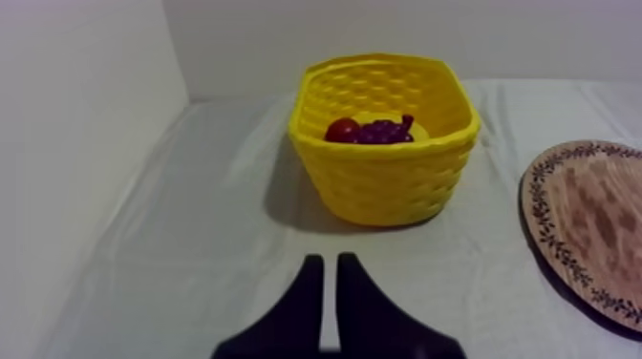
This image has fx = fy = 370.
Find a yellow basket. Give the pixel, then the depth in cm.
column 381, row 186, 34.4 centimeters
